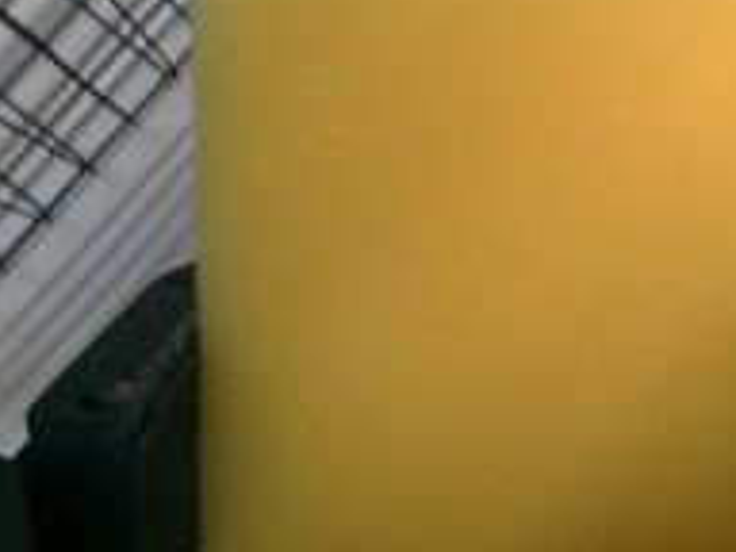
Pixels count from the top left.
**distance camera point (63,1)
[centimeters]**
Somewhere near 18.5 cm.

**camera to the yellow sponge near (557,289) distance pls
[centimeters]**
The camera is 7.4 cm from the yellow sponge near (557,289).

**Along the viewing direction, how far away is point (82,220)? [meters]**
Depth: 0.181 m.

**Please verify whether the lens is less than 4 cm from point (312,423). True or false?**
False.

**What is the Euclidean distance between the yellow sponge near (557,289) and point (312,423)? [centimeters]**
Roughly 2.6 cm.

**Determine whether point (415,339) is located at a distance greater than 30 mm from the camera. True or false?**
True.

